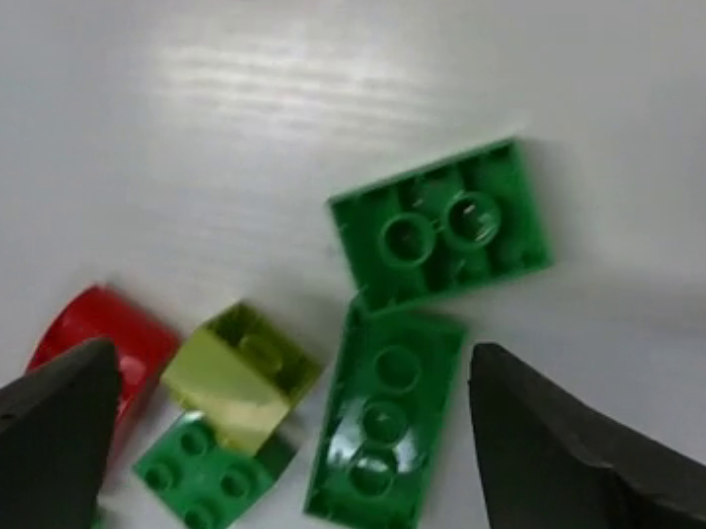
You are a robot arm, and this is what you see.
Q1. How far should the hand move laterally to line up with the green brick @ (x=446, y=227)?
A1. Right 35 mm.

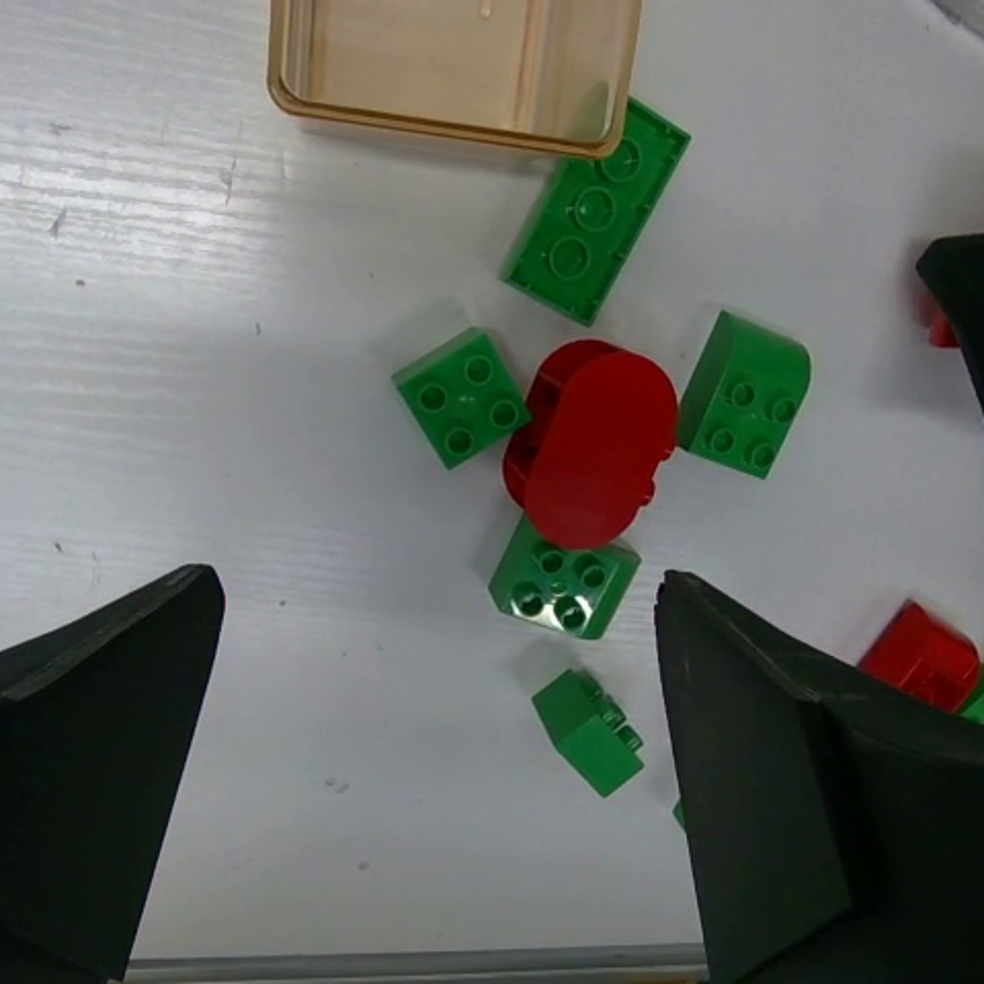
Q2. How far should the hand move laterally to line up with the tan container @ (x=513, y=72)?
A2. Right 21 mm.

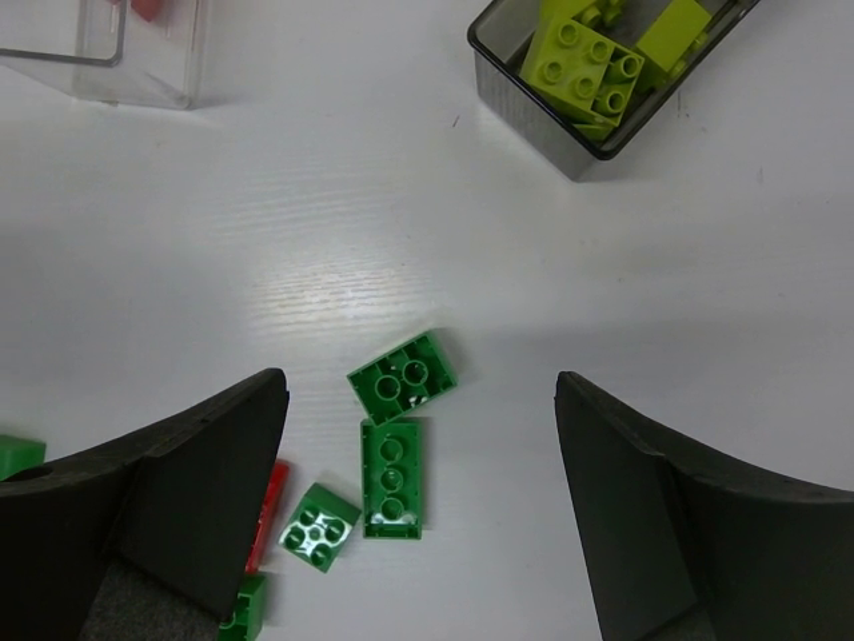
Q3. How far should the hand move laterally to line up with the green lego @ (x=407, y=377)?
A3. Left 10 mm.

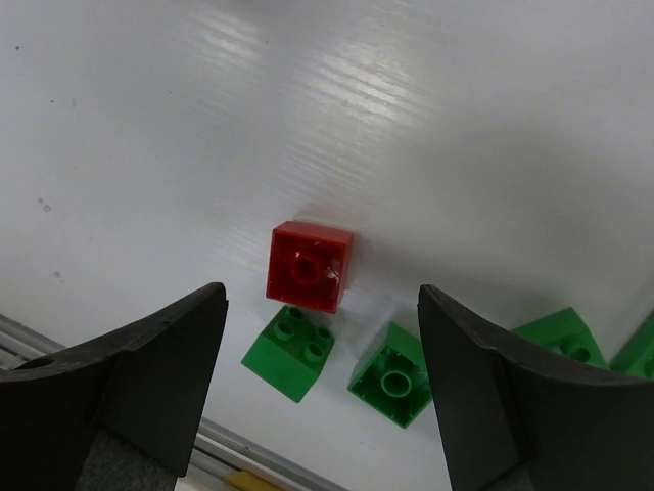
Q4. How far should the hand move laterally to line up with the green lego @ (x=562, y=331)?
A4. Right 95 mm.

